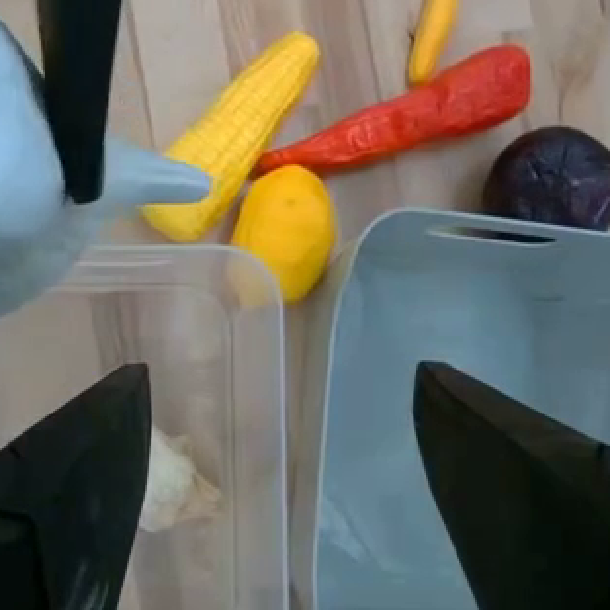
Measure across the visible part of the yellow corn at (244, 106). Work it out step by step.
Actual size ≈ 12.1 cm
Edge pixels: (162, 235), (293, 31)
Apparent size = √((293 - 162)² + (235 - 31)²) = 242 px
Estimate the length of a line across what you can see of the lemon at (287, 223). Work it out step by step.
Actual size ≈ 4.9 cm
Edge pixels: (252, 186), (325, 264)
Apparent size = √((325 - 252)² + (264 - 186)²) = 107 px
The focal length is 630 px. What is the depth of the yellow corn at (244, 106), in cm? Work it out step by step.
Distance = focal length · actual size / apparent size = 630 · 12.1 / 242 = 31.5 cm
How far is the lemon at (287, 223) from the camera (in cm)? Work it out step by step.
Distance = focal length · actual size / apparent size = 630 · 4.9 / 107 = 28.9 cm
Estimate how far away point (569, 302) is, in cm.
30.7
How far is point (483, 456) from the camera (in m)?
0.082
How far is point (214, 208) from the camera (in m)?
0.290
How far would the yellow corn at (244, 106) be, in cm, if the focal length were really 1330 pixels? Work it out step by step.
Distance = focal length · actual size / apparent size = 1330 · 12.1 / 242 = 66.5 cm
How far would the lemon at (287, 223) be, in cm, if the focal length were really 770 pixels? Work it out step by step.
Distance = focal length · actual size / apparent size = 770 · 4.9 / 107 = 35.3 cm
